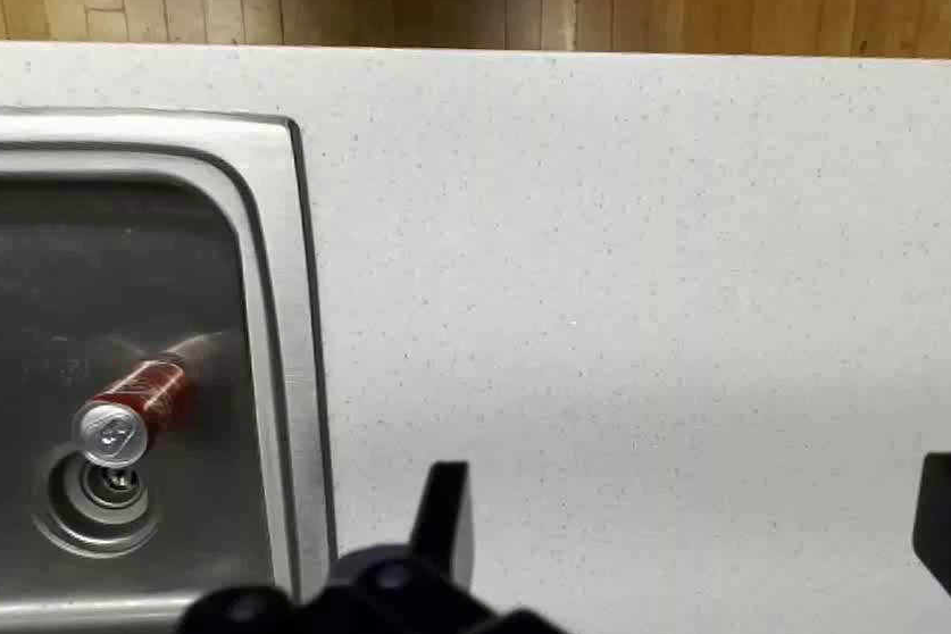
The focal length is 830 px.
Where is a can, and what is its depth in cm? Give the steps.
Location: (118, 423)
Endpoints: (108, 385), (157, 435)
Size in pixels = sqrt((157 - 108)^2 + (435 - 385)^2) = 70 px
Real size: about 5.5 cm
Distance from the camera = focal length * real size / size in pixels = 830 * 5.5 / 70 = 65.2 cm
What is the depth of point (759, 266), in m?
0.60
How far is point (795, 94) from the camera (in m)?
0.57
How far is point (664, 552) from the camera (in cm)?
66.6
